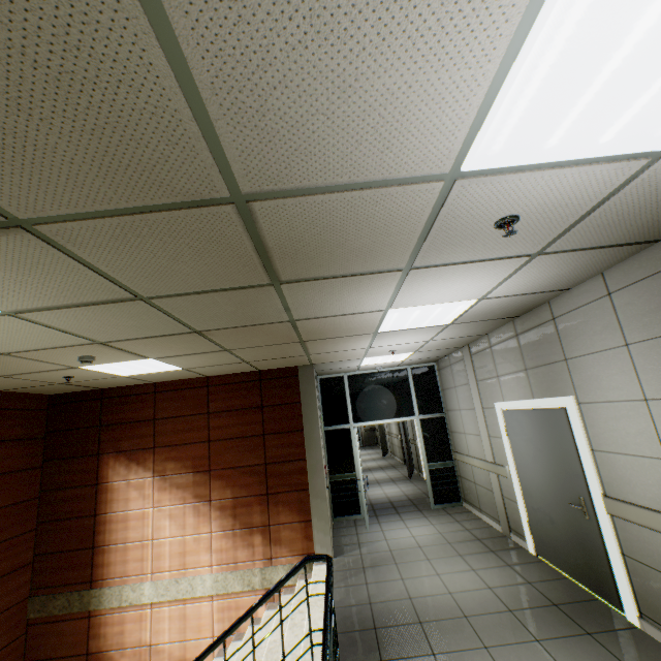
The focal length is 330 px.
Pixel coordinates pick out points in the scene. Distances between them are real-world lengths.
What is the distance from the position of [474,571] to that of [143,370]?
18.3ft

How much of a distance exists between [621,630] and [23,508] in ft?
27.0

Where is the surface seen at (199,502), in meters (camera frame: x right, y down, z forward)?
(-2.29, 3.01, 5.79)

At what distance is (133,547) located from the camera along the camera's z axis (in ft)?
18.4

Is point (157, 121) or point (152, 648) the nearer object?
point (157, 121)

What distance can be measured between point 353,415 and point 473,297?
5280 mm

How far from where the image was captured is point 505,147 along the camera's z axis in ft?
4.59

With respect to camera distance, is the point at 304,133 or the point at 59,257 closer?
the point at 304,133

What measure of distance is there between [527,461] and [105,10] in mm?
5808

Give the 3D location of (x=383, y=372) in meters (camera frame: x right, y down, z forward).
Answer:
(1.33, 1.05, 8.29)

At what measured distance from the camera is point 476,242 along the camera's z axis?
2215 mm

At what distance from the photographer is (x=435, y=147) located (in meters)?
1.35

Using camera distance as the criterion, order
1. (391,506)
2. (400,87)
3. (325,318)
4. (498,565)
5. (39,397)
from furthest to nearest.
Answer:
1. (391,506)
2. (39,397)
3. (498,565)
4. (325,318)
5. (400,87)

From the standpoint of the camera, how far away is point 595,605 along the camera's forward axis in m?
3.55

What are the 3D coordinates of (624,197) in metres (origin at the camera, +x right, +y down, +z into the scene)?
(1.68, -0.76, 1.89)

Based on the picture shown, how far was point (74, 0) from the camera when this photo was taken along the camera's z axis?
779 mm

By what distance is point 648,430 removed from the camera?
2863 mm

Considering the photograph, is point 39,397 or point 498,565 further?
point 39,397

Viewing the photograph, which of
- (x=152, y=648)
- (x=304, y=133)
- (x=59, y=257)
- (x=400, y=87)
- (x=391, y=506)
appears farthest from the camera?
(x=391, y=506)

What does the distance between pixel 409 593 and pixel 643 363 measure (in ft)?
12.3

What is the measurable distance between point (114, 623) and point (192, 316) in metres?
5.86

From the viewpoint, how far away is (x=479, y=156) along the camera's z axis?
144 cm

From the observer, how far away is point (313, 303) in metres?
3.01
